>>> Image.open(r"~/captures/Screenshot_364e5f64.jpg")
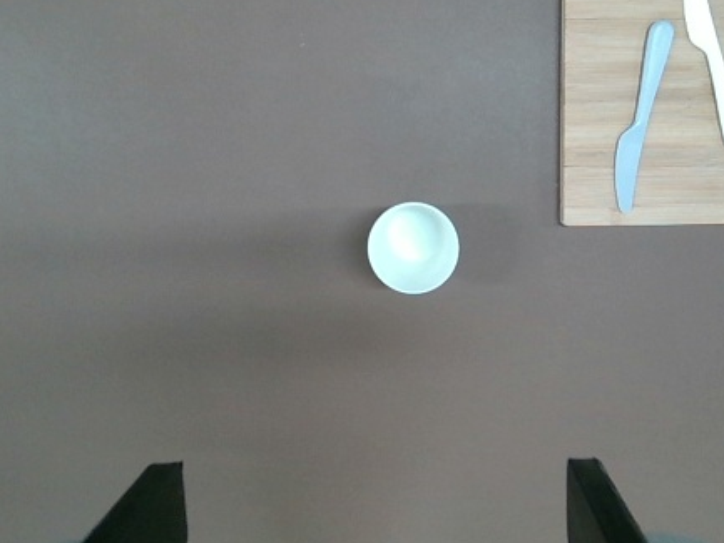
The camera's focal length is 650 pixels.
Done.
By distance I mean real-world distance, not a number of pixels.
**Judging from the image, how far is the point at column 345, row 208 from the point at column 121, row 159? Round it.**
The distance is about 9 in.

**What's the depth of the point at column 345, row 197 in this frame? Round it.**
The camera is 24 in from the point at column 345, row 197.

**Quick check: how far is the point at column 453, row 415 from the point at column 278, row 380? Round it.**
Around 7 in.

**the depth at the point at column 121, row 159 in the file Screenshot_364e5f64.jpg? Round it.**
That's 25 in.

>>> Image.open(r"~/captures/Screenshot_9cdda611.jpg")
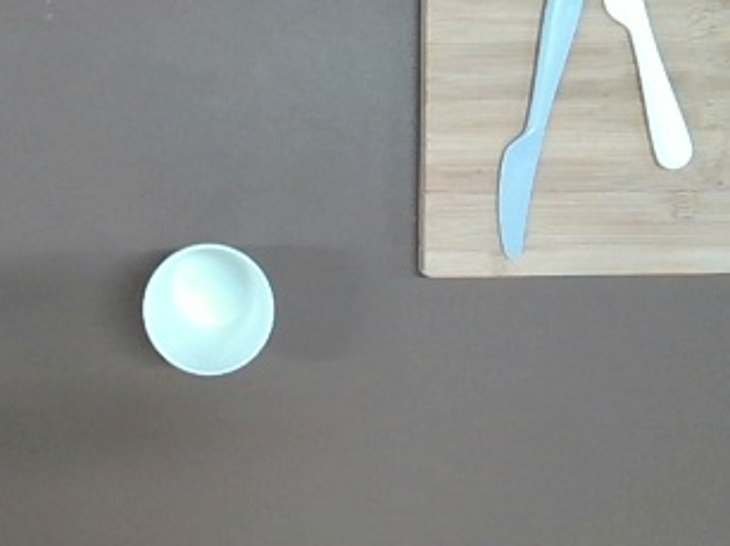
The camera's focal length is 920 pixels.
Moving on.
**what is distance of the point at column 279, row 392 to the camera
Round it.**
Around 25 in.

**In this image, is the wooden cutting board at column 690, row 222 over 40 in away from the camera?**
Nope.

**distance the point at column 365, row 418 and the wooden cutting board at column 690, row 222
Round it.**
Around 10 in.

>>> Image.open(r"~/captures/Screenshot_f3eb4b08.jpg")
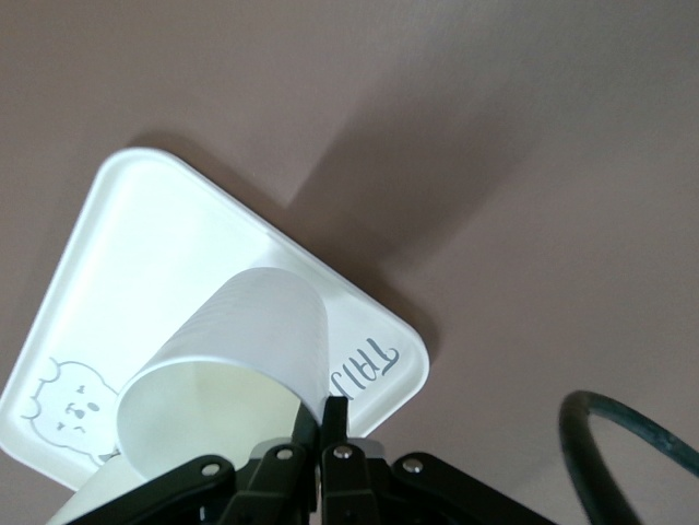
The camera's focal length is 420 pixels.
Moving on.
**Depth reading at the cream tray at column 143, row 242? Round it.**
10 in from the camera.

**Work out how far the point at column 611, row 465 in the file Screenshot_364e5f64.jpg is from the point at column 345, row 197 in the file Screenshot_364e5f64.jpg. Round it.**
Roughly 15 in in a straight line.

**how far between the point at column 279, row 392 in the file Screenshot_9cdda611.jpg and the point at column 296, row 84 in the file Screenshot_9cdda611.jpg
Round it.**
The distance is about 8 in.

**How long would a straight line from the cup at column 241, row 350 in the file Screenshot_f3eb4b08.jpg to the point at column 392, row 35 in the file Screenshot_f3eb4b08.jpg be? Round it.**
It's about 6 in.

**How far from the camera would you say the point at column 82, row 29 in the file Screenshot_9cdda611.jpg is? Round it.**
Around 23 in.

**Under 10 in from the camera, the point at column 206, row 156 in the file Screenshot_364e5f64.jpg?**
Nope.

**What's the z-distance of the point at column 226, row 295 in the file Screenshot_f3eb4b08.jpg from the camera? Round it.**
7 in.

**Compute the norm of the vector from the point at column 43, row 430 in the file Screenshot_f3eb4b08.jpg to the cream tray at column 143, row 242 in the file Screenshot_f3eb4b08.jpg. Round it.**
Approximately 8 in.

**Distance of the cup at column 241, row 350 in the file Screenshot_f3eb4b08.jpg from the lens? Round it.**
5 in or so.

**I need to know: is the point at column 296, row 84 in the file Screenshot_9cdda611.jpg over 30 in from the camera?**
Nope.

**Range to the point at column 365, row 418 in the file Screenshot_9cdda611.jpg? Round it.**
25 in.

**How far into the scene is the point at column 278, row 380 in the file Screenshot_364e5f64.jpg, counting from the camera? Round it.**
Maybe 26 in.

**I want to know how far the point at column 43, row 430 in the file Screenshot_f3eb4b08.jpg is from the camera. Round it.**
Roughly 13 in.

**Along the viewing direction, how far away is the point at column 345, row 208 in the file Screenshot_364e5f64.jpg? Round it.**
It's about 24 in away.

